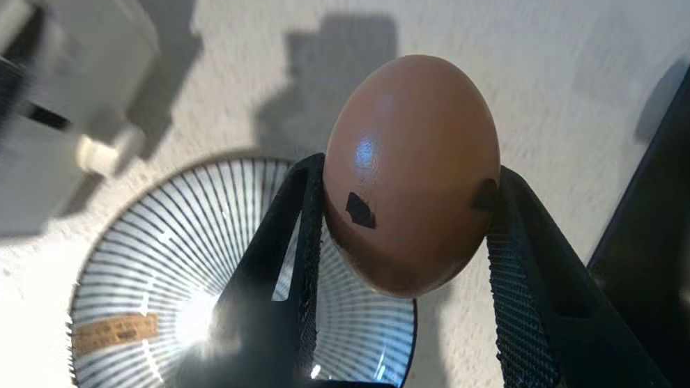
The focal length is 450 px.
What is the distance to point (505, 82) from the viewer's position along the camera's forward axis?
30.6 centimetres

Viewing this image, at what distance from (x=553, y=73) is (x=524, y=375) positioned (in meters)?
0.28

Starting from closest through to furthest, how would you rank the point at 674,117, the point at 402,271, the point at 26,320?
the point at 402,271
the point at 26,320
the point at 674,117

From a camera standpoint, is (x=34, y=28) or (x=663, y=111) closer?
(x=34, y=28)

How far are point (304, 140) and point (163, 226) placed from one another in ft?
0.31

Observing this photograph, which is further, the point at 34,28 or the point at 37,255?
the point at 37,255

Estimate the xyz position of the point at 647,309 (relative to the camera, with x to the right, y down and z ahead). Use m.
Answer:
(0.214, 0.082, 0.308)

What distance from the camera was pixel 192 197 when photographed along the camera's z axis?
25.8 centimetres

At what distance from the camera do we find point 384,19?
29.5cm

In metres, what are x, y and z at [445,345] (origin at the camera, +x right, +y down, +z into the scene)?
(0.066, 0.100, 0.293)

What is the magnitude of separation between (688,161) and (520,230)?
0.32m

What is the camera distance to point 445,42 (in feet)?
0.98

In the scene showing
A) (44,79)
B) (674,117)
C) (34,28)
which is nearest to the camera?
(34,28)

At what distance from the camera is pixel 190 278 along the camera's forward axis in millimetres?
258

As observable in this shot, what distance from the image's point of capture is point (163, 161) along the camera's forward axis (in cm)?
26.7

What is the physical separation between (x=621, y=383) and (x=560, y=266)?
0.03 metres

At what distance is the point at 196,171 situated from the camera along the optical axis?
0.864ft

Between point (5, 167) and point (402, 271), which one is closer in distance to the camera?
point (402, 271)

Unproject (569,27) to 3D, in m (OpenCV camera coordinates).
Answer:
(0.161, -0.119, 0.315)

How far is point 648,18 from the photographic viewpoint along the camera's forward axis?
326mm

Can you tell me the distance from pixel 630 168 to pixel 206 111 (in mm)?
296

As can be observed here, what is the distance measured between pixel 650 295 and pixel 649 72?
0.537ft

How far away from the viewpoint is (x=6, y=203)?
0.19 metres
